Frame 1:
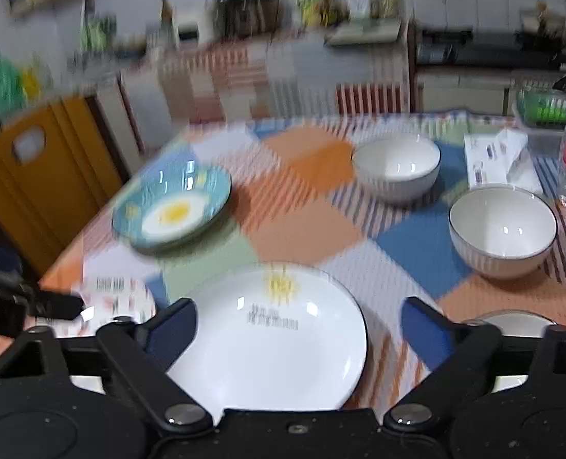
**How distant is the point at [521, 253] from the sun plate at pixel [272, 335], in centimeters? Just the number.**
27.4

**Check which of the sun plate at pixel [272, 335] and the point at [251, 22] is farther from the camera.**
point at [251, 22]

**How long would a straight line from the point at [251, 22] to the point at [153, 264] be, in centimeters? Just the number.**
140.2

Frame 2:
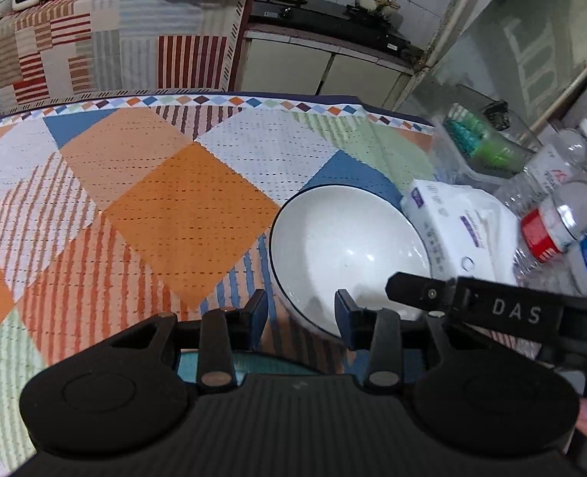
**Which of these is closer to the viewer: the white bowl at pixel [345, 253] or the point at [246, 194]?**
white bowl at pixel [345, 253]

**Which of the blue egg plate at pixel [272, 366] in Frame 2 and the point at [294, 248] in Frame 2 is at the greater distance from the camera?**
point at [294, 248] in Frame 2

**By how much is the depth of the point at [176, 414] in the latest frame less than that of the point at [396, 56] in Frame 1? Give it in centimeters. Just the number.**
119.0

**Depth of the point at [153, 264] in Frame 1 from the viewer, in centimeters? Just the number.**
50.5

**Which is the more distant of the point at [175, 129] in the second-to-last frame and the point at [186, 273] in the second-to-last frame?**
point at [175, 129] in the second-to-last frame

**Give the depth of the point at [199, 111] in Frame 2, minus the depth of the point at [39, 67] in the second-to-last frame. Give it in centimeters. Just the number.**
-175.5

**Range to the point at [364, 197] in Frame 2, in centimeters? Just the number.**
21.5

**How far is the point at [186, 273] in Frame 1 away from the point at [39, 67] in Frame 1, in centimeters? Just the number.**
249.7

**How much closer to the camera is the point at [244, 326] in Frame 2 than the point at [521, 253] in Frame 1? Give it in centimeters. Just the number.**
24.8

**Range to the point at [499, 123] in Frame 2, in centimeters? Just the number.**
33.3

